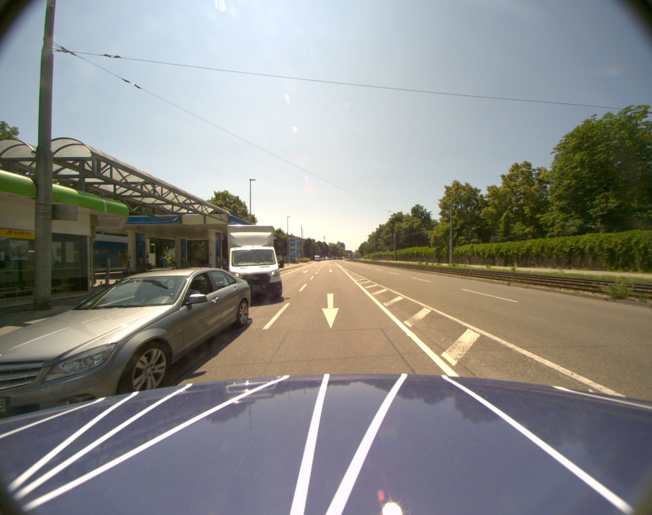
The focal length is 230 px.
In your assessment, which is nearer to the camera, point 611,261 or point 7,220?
point 7,220

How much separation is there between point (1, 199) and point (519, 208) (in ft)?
159

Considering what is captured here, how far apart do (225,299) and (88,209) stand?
7.85m

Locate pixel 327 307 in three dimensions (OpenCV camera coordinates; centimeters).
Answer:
(1, 159, 772)

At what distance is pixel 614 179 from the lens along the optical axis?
21888mm

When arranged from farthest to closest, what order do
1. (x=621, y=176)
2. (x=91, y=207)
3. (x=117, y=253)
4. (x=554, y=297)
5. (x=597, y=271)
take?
(x=117, y=253), (x=621, y=176), (x=597, y=271), (x=554, y=297), (x=91, y=207)

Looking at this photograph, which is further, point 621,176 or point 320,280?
point 621,176

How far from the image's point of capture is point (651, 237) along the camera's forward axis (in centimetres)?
1509

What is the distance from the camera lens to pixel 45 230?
22.6 feet

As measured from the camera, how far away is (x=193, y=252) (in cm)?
5236

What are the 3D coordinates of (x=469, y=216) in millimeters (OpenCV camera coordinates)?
(24176, -7467, 39074)

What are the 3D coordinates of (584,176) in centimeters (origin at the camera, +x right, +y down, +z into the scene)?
(2312, -749, 2058)

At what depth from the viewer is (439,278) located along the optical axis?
1665 cm

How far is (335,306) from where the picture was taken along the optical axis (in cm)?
782

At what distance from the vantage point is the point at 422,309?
22.9 feet

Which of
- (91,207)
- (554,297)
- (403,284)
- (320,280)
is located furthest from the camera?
(320,280)

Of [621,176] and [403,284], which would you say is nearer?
[403,284]

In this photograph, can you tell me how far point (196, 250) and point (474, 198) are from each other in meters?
61.2

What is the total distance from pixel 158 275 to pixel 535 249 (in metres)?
38.6

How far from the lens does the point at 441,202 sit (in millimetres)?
45453

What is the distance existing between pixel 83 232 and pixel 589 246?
106 feet

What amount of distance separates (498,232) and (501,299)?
35.1 m

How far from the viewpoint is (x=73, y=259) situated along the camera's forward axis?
12627mm
